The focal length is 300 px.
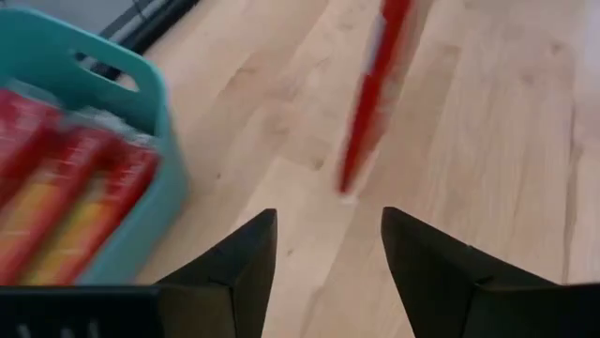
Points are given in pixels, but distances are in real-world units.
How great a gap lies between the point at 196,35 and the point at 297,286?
326mm

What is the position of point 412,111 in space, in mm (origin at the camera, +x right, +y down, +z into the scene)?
(126, -69, 344)

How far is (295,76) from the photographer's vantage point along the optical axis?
35.9 centimetres

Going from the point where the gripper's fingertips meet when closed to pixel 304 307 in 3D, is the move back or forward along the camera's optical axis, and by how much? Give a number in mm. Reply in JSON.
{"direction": "forward", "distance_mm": 137}

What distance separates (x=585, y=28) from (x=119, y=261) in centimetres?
62.5

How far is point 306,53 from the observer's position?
37.7cm

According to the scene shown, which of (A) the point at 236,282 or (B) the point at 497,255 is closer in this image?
(A) the point at 236,282

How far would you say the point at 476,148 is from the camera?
1.066 feet

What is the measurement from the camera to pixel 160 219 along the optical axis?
23.5cm

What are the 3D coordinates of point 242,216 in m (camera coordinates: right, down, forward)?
(-0.055, 0.041, 0.279)

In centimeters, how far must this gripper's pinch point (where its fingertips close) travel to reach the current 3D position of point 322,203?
17.9

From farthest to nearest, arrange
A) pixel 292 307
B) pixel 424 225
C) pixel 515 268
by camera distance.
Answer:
pixel 292 307, pixel 424 225, pixel 515 268

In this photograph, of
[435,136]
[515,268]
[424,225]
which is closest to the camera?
[515,268]

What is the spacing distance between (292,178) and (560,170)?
0.284 metres

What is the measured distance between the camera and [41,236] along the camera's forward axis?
18.7 cm

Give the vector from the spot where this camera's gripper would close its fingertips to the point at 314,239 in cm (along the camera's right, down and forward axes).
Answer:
(0.1, 4.2, 16.2)

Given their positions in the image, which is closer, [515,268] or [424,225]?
[515,268]

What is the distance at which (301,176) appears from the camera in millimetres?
300

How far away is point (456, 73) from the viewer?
0.374 meters

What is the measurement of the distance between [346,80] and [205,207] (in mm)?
216

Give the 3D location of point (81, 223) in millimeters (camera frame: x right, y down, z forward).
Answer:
(-145, 34, 197)

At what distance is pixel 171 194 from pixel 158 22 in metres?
0.256

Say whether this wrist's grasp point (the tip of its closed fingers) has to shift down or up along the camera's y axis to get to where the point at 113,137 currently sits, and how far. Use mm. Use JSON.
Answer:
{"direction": "up", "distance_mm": 44}

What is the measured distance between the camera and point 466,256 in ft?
0.221

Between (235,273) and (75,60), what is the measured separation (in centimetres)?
26.8

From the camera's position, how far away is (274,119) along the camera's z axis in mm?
329

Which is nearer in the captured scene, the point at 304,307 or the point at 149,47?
the point at 304,307
